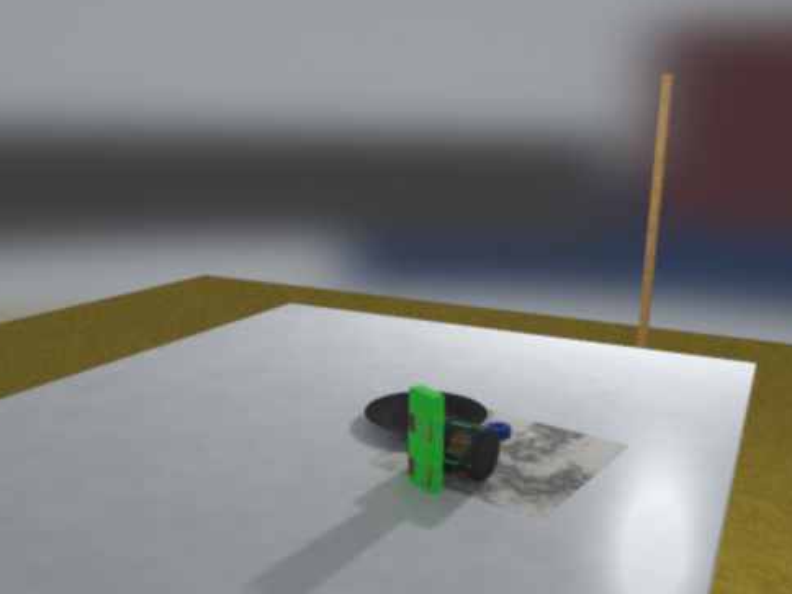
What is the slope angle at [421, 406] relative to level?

approximately 90 degrees

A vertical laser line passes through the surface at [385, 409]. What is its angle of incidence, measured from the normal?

approximately 19 degrees

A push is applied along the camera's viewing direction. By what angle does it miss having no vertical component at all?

approximately 12 degrees

